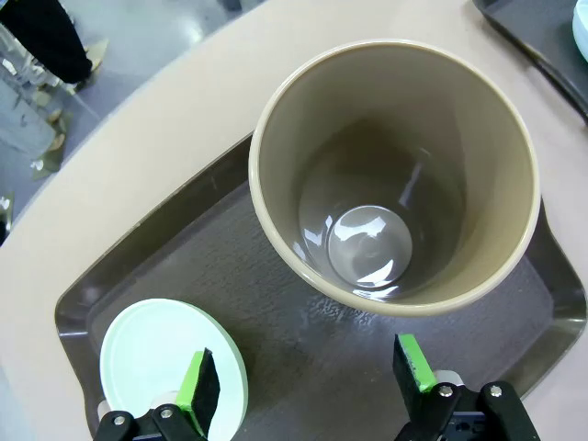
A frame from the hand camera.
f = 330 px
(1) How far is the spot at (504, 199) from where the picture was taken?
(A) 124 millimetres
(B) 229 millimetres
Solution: (A)
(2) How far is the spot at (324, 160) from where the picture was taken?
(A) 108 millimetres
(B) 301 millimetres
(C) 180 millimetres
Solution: (C)
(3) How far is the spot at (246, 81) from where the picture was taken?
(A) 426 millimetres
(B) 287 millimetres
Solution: (B)
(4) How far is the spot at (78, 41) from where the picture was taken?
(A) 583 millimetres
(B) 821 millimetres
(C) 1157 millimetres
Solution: (C)
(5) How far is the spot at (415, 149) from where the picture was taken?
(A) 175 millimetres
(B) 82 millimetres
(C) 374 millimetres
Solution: (A)
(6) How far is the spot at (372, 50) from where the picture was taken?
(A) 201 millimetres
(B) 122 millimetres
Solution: (B)
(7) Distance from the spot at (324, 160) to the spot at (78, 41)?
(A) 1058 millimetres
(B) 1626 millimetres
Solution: (B)
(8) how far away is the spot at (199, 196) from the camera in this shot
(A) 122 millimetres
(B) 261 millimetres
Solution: (B)
